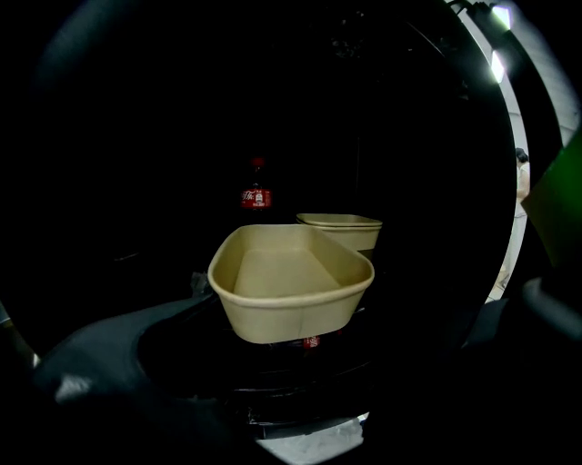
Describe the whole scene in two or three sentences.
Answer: A pale tan, open container with rounded corners sits in the middle of a very dark scene, with what looks like a small stack of similar containers behind it. A dark bottle with a red cap and red label stands further back. At the right edge there is a bright strip with lights and part of a person, along with a green shape.
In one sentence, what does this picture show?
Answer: It shows empty tan containers and a dark bottle with a red label against a mostly black background, seen through a wide-angle camera.
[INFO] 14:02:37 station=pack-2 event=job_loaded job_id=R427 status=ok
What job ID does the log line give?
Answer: R427
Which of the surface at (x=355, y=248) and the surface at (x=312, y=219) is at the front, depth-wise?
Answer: The surface at (x=355, y=248).
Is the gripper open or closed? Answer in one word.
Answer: Open
